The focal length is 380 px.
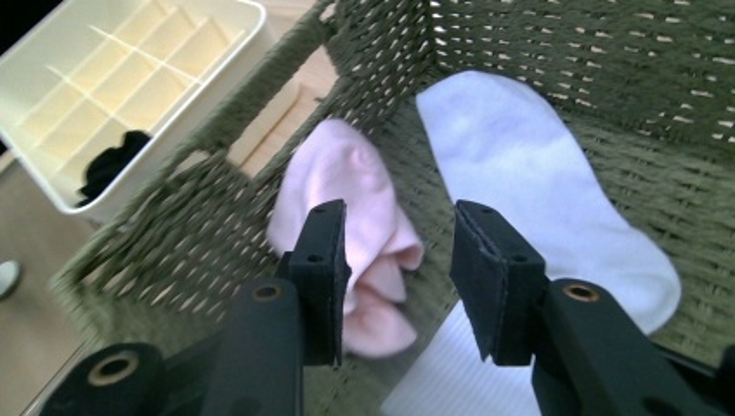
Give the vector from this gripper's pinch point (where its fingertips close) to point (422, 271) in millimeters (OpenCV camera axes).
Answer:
(24, 32, 112)

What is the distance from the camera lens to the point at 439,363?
0.642 ft

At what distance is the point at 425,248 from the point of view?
0.230 meters

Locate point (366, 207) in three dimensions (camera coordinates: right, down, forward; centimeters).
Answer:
(0.0, 0.0, 20.6)

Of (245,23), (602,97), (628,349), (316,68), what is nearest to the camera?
(628,349)

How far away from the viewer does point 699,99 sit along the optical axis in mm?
191

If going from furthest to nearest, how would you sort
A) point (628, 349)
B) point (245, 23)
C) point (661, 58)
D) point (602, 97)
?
point (245, 23), point (602, 97), point (661, 58), point (628, 349)

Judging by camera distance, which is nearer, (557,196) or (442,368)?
(442,368)

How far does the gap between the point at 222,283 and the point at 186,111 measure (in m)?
0.119

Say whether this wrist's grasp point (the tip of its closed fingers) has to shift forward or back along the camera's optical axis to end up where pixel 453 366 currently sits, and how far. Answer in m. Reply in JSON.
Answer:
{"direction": "forward", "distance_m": 0.081}

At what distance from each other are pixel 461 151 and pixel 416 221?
0.054 metres

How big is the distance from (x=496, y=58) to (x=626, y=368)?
24.2cm

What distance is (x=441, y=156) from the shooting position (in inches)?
9.79

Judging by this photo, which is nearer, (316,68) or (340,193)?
(340,193)

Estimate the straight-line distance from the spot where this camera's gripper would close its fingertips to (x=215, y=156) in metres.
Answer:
0.109

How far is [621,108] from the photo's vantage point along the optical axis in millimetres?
223

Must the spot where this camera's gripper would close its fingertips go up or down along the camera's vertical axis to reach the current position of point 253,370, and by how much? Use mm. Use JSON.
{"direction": "down", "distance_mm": 17}

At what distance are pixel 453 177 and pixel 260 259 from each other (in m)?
0.134

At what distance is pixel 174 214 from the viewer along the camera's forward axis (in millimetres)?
179

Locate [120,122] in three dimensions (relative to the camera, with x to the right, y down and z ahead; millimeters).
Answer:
(-213, -73, 323)

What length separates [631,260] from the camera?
0.603 feet

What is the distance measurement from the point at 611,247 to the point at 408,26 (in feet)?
0.592

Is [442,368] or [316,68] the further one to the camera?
[316,68]

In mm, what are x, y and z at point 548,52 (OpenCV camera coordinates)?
(110, -93, 225)

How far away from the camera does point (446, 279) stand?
0.218m

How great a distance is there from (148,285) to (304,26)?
0.488 ft

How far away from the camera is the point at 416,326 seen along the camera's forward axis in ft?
0.689
